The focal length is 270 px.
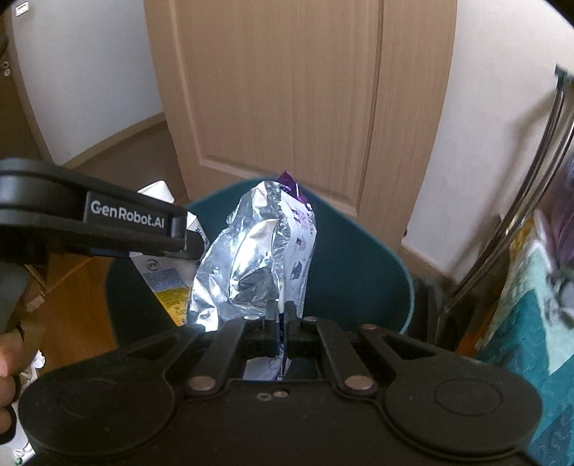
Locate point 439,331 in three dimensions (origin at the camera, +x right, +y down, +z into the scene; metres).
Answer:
(0.356, 0.196, 0.508)

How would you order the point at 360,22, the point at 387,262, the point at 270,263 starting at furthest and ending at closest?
1. the point at 360,22
2. the point at 387,262
3. the point at 270,263

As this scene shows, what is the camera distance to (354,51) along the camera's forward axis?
0.367 m

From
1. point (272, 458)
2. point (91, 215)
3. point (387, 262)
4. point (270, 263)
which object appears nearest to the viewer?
point (272, 458)

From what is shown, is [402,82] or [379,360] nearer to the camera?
[379,360]

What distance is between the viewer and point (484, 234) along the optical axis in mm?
499

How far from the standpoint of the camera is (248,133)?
0.634m

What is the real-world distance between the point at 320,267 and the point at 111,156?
1723 millimetres

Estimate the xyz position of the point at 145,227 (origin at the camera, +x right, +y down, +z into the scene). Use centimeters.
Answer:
(-5.1, -0.6, 9.1)

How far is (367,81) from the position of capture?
0.397 m

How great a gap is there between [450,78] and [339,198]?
0.381 metres

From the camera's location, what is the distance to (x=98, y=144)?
147.0cm

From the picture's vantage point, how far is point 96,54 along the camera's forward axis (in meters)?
1.076

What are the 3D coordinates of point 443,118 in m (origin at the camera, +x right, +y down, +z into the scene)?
(0.328, -0.256, 0.428)

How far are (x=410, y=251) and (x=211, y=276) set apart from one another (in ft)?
2.253

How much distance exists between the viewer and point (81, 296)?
0.728 metres

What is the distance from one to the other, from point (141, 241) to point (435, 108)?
0.468 m

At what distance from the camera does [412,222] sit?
2.125ft

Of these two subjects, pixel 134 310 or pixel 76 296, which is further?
pixel 76 296

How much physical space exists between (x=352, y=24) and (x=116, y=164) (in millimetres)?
1518

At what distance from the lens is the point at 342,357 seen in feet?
0.225
